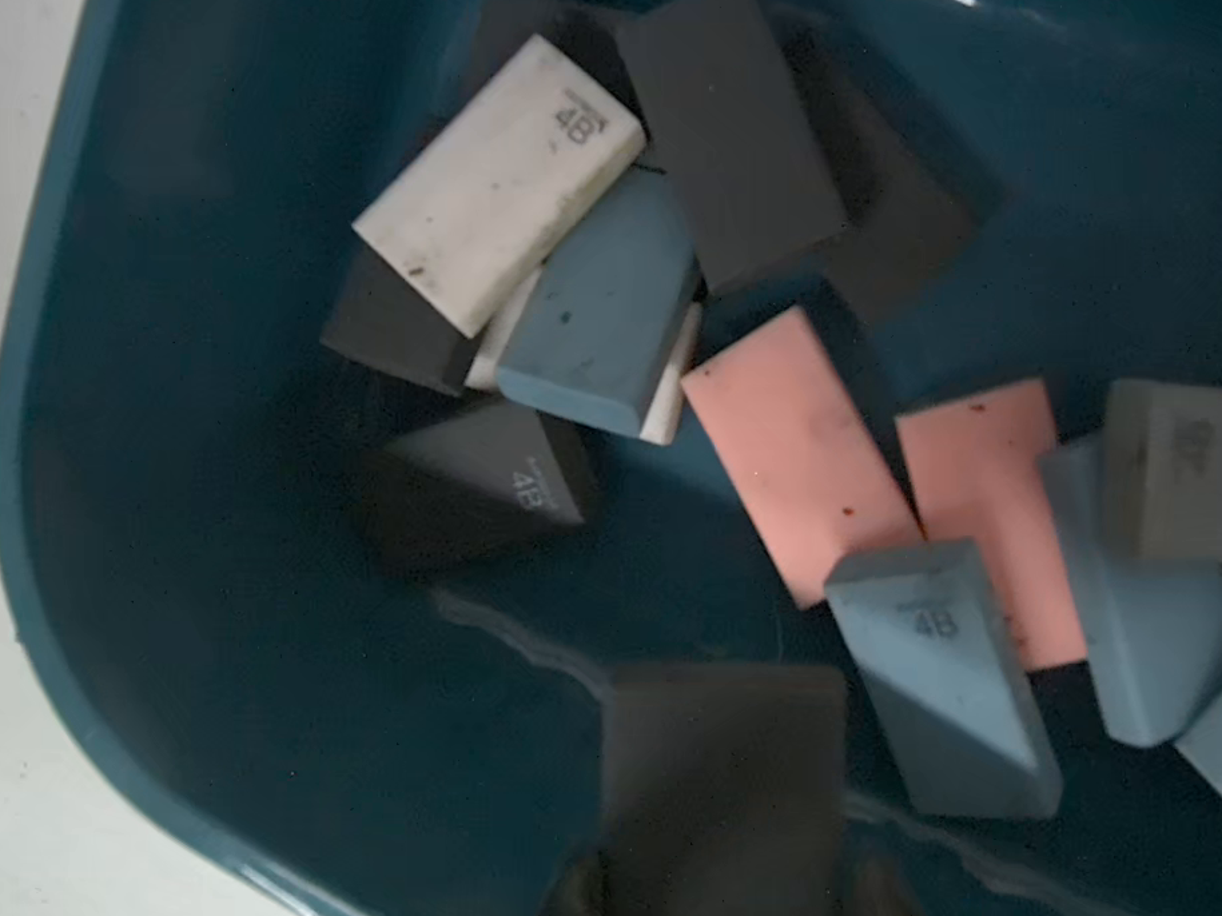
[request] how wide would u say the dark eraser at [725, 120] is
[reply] 1.0 inches.
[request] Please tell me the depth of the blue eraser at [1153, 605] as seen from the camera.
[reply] 5.5 inches.
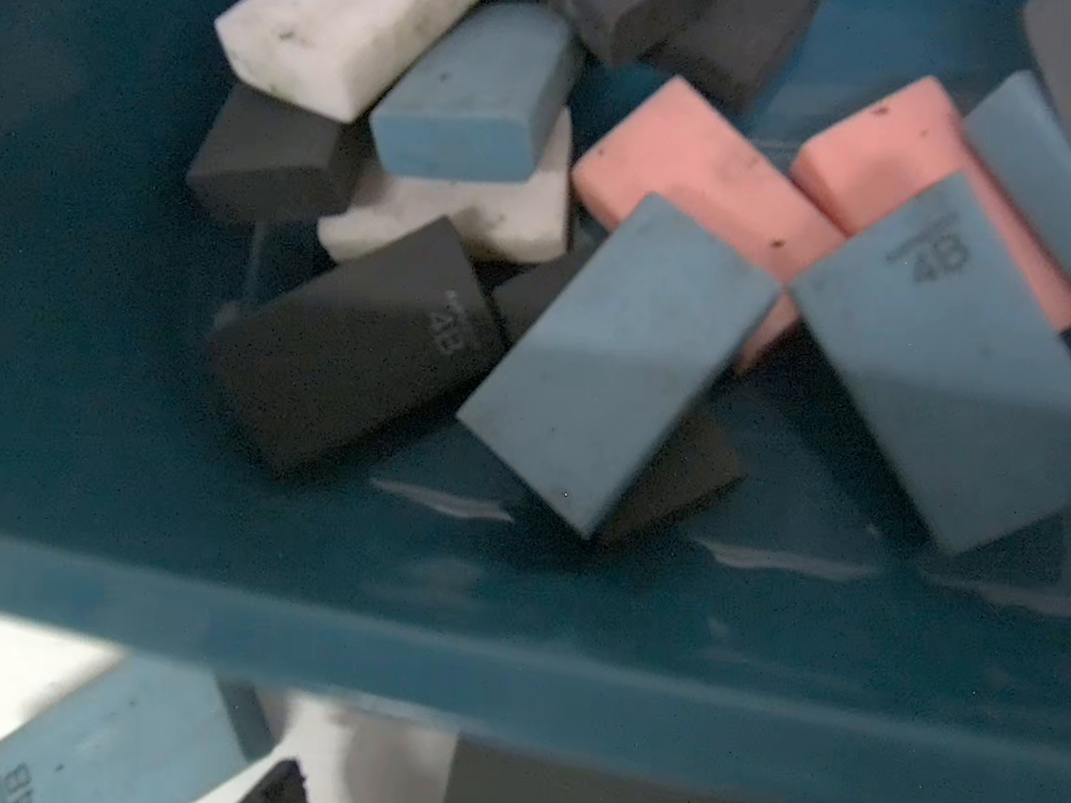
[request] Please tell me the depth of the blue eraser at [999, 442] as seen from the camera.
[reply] 3.3 inches.
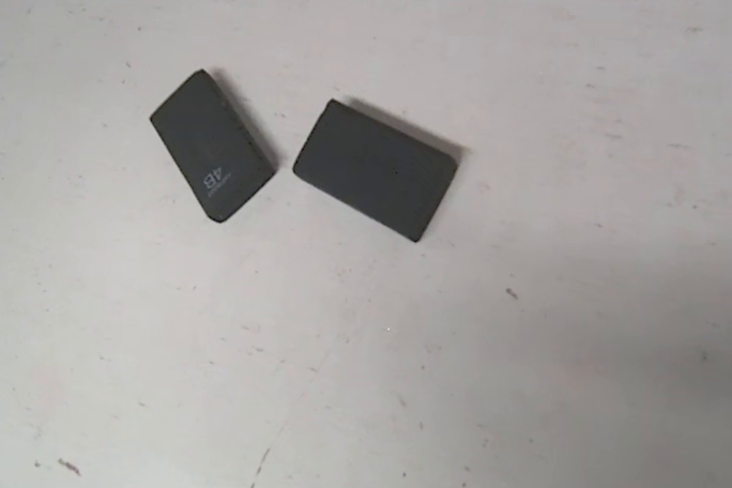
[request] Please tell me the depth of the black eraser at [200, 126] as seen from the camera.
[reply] 9.3 inches.
